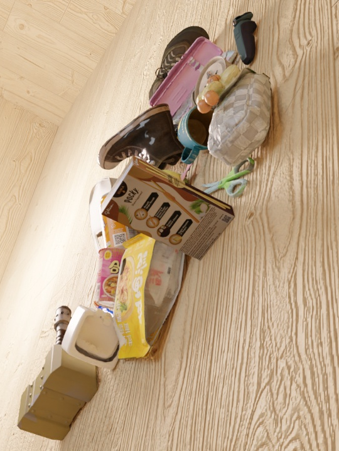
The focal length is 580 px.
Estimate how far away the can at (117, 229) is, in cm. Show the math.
Endpoints: (102, 233), (139, 233)
Real size ≈ 8.0 cm
Size in pixels = 139 - 102 = 37 px
Depth = focal length × real size / size in pixels = 580 × 8.0 / 37 = 125.4 cm
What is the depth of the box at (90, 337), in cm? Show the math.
Endpoints: (66, 328), (119, 347)
Real size ≈ 10.7 cm
Size in pixels = √((119 - 66)² + (347 - 328)²) = 56 px
Depth = focal length × real size / size in pixels = 580 × 10.7 / 56 = 110.8 cm
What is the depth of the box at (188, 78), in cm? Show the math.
Endpoints: (224, 51), (174, 122)
Real size ≈ 19.5 cm
Size in pixels = √((224 - 174)² + (122 - 51)²) = 87 px
Depth = focal length × real size / size in pixels = 580 × 19.5 / 87 = 130.0 cm
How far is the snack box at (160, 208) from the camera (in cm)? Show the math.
Endpoints: (114, 183), (218, 237)
Real size ≈ 18.8 cm
Size in pixels = √((218 - 114)² + (237 - 183)²) = 117 px
Depth = focal length × real size / size in pixels = 580 × 18.8 / 117 = 93.2 cm
